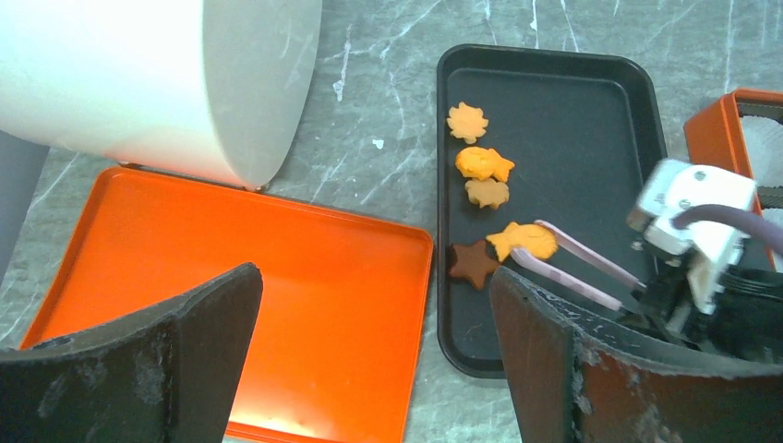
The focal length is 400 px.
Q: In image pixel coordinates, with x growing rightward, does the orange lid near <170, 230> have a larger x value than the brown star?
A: no
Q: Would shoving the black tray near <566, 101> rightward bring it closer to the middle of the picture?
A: no
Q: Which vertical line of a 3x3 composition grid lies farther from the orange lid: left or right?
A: right
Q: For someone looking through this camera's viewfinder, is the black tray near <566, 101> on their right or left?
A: right
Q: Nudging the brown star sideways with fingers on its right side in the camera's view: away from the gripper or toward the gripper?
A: toward the gripper
